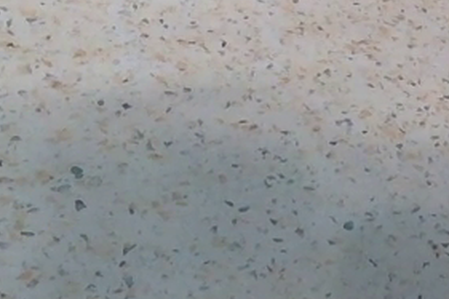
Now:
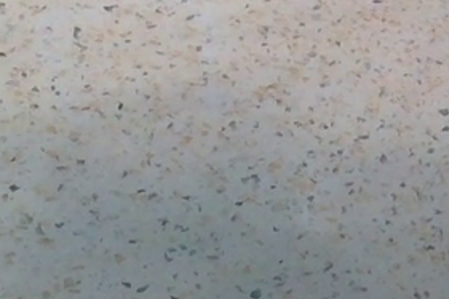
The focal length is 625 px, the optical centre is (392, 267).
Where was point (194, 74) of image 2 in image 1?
[291, 23]
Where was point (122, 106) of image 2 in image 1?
[225, 44]
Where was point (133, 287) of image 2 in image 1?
[235, 206]
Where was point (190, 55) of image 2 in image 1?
[288, 5]
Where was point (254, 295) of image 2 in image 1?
[347, 226]
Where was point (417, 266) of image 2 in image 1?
out of view
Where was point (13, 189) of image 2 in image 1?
[125, 107]
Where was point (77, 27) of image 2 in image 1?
out of view
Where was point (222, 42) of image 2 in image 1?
out of view
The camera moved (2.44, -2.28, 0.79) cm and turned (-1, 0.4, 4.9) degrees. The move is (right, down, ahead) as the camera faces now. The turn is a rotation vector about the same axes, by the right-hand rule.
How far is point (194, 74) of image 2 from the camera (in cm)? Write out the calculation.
In image 1: (291, 23)
Lens distortion: small
With the camera's turn undone = (291, 23) rotated by (1, -0.4, -4.9) degrees = (265, 20)
Parallax in x = 265 - 194 = 71 px
Pixels from centre = 265 - 392 = -127 px
Depth = (focal length * move right - pixels from centre * move ahead) / parallax = (625 * 2.44 - (-127) * 0.79) / 71 = (1525 - (-100.33)) / 71 = 1625.33 / 71 = 22.9 cm
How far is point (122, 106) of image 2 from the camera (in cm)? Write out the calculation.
In image 1: (225, 44)
Lens distortion: small
With the camera's turn undone = (225, 44) rotated by (1, -0.4, -4.9) degrees = (200, 47)
Parallax in x = 200 - 122 = 78 px
Pixels from centre = 200 - 392 = -192 px
Depth = (focal length * move right - pixels from centre * move ahead) / parallax = (625 * 2.44 - (-192) * 0.79) / 78 = (1525 - (-151.68)) / 78 = 1676.68 / 78 = 21.5 cm
